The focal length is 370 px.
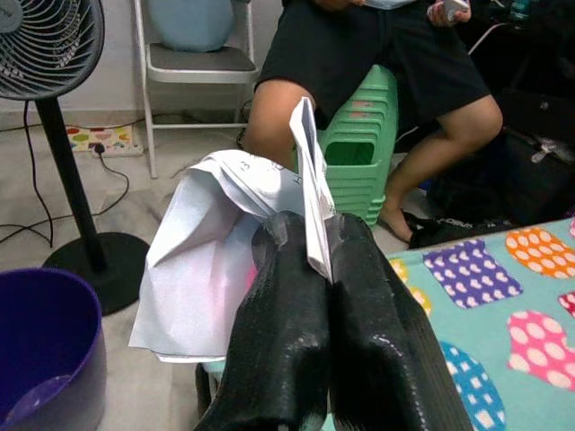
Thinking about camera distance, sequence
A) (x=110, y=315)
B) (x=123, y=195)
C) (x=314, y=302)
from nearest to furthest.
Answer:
(x=314, y=302)
(x=110, y=315)
(x=123, y=195)

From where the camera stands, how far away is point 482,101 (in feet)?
2.903

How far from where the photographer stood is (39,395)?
0.777 meters

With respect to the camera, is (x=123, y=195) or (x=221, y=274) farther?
(x=123, y=195)

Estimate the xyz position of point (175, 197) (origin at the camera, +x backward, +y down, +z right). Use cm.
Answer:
(-10.9, -0.5, -3.4)

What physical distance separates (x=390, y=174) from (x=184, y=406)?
844 millimetres

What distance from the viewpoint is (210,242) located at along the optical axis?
116mm

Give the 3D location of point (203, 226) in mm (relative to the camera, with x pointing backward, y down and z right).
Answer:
(-110, 4, -25)

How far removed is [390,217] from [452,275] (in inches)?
25.79

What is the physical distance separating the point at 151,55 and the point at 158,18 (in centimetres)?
13.8

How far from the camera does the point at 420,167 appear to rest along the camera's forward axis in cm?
103.9

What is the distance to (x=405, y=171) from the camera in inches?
42.44

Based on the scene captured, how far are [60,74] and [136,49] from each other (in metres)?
0.994

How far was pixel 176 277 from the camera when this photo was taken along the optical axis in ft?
0.348

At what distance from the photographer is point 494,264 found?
61.3 cm

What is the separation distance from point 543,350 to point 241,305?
58.9cm

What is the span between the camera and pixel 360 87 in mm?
904

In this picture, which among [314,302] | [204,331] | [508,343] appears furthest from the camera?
[508,343]

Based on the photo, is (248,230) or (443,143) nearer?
(248,230)

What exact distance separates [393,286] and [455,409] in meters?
0.020

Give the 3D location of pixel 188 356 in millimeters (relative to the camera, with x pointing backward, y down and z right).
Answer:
(-105, 42, -29)

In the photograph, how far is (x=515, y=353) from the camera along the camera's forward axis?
490 mm

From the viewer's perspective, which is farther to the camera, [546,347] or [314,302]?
[546,347]
